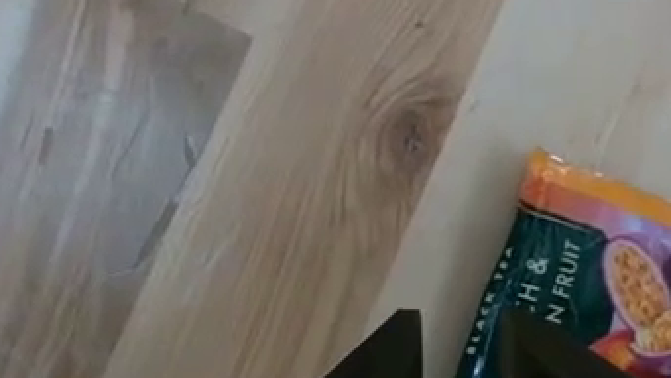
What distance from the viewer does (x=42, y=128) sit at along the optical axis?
126mm

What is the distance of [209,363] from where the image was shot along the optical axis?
126mm

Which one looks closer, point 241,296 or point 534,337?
point 534,337

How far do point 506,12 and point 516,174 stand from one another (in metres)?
0.04

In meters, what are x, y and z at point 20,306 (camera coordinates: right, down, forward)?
(-0.058, 0.022, 0.123)

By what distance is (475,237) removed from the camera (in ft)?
0.44

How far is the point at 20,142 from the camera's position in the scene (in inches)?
4.93

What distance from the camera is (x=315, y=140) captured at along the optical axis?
13.1 centimetres

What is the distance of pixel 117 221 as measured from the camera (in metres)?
0.13

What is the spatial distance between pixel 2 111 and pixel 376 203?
0.07m

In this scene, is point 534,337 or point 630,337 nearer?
point 534,337

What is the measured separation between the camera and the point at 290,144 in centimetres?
13.1

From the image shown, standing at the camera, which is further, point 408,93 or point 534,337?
point 408,93

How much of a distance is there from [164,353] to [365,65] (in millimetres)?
70

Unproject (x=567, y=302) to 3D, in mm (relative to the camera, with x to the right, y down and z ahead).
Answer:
(49, 24, 130)

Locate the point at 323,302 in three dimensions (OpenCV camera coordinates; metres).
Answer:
(-0.002, 0.023, 0.130)

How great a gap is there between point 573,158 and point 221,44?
7.8 cm

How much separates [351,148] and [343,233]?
0.02 m

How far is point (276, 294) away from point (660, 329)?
0.08m

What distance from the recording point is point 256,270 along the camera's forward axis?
0.422 ft

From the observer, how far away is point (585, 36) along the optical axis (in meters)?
0.14
